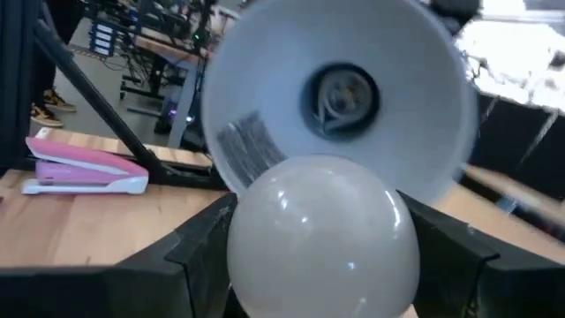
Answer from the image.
| range to the bulb at [323, 233] from gripper tips | 3.4 centimeters |
